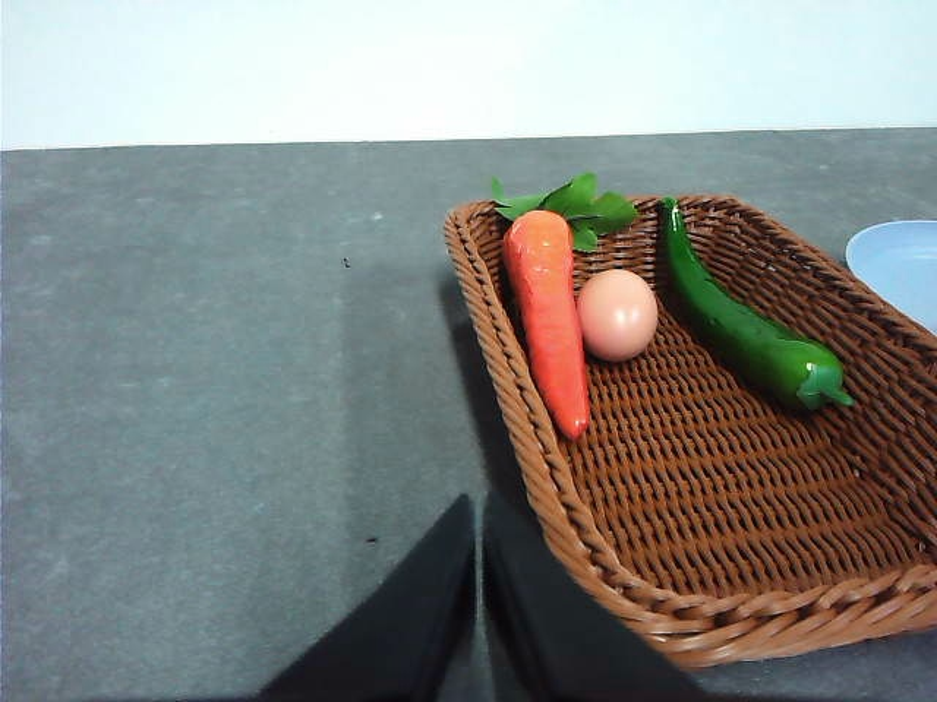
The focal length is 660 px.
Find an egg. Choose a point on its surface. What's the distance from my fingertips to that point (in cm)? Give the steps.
Where the fingertips would meet: at (484, 511), depth ≈ 12.3 cm
Egg: at (615, 315), depth ≈ 33.5 cm
Ahead = object depth - fingertip depth = 33.5 - 12.3 = 21.2 cm
Right of the fingertips ≈ 6.8 cm
Down from the fingertips ≈ -4.8 cm
Straight-line distance = √(ahead² + right² + down²) = √(21.2² + 6.8² + (-4.8)²) = 22.8 cm
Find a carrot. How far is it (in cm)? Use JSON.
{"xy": [549, 315], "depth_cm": 33.0}
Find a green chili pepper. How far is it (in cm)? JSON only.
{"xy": [740, 329], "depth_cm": 34.2}
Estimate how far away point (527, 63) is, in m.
0.702
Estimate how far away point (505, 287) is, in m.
0.388
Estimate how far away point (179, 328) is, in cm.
39.4
